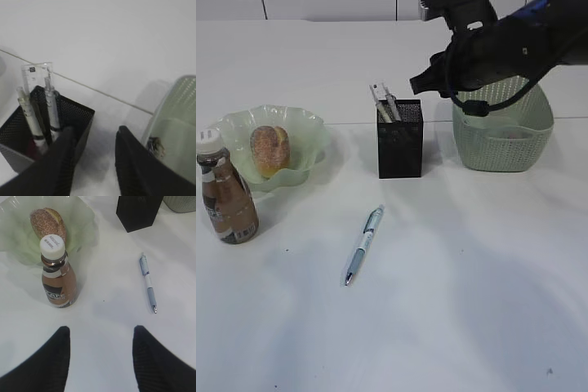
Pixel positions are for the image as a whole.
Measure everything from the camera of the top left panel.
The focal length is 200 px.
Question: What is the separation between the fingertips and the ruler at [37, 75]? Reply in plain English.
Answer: The ruler at [37, 75] sits 11.2 cm from the gripper's fingertips.

